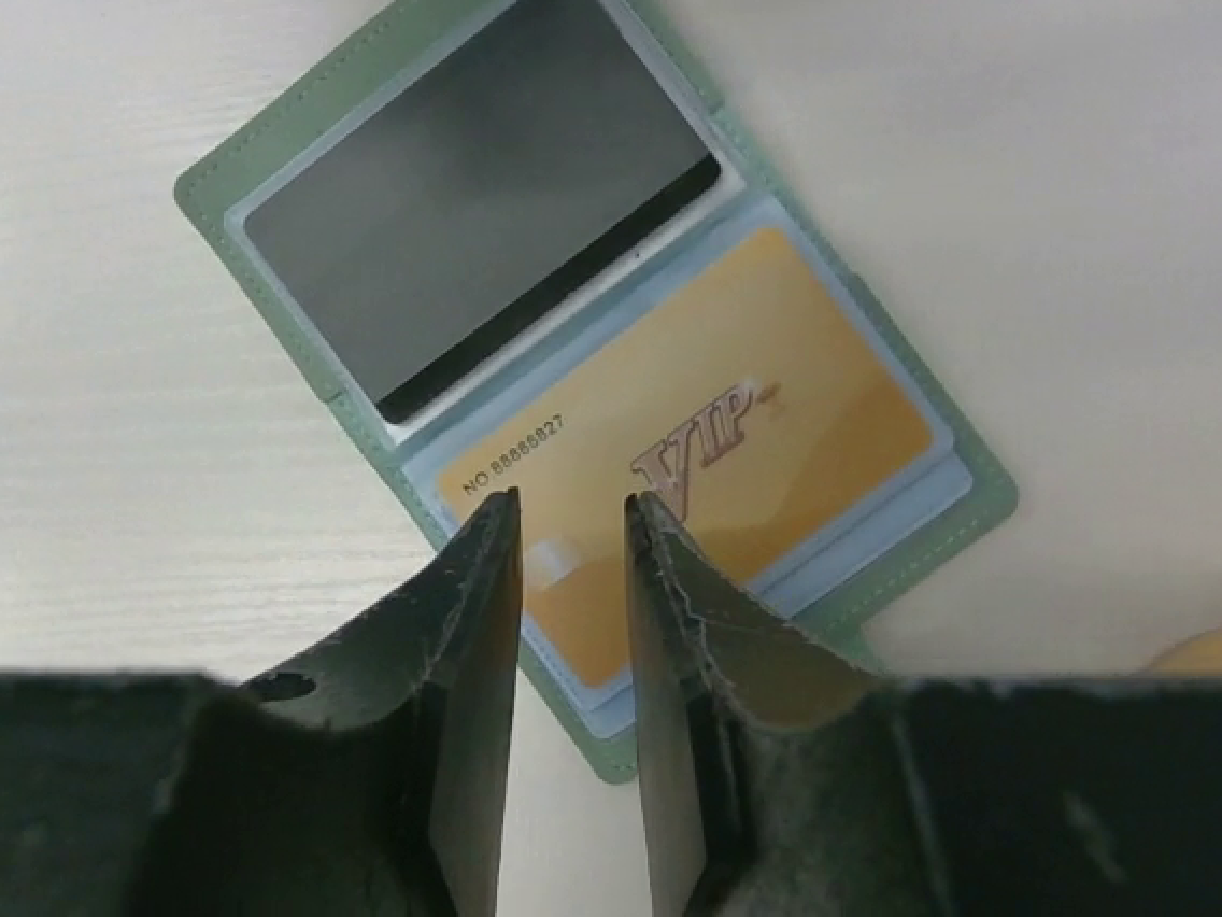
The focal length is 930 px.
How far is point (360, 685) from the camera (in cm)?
7.4
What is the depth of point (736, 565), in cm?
18.5
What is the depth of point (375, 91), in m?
0.197
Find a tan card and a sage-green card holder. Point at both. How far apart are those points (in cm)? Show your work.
Tan card: pixel (734, 410), depth ≈ 18.5 cm
Sage-green card holder: pixel (500, 218), depth ≈ 19.5 cm
Difference across the image ≈ 6.2 cm
Depth difference = 19.5 - 18.5 = 1.0 cm
Total distance = √(difference across the image² + depth difference²) = √(6.2² + 1.0²) = 6.3 cm
